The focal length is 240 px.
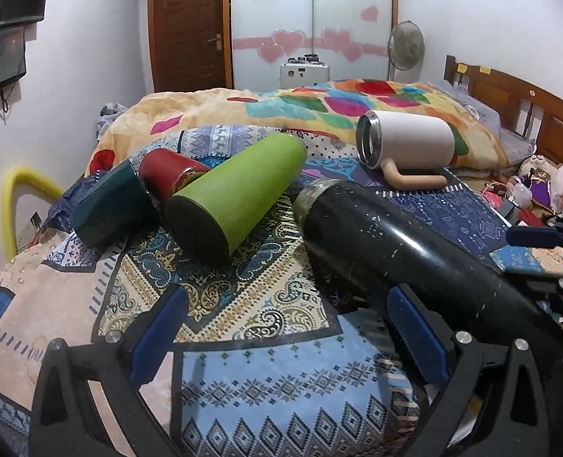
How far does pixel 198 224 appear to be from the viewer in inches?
6.32

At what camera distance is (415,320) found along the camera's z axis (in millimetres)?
79

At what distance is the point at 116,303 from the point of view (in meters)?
0.156

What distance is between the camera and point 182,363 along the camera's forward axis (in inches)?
4.91

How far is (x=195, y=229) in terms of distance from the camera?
16.5 cm

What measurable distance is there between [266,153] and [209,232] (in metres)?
0.103

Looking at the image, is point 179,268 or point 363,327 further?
point 179,268

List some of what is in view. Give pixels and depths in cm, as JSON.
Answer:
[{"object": "bed", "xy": [281, 387], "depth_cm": 11.4}]

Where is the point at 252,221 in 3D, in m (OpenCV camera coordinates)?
(-0.023, -0.006, 0.190)

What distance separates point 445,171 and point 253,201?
0.311 m

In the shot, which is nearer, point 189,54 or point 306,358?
point 306,358

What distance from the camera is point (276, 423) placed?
97 mm

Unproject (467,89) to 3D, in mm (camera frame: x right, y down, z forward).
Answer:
(1183, -868, 989)

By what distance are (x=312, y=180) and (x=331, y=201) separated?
15.2 centimetres

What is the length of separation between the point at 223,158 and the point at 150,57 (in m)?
2.559

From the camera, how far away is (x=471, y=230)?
0.678 feet

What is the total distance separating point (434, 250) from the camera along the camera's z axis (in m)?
0.109

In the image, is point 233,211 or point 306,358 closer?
point 306,358
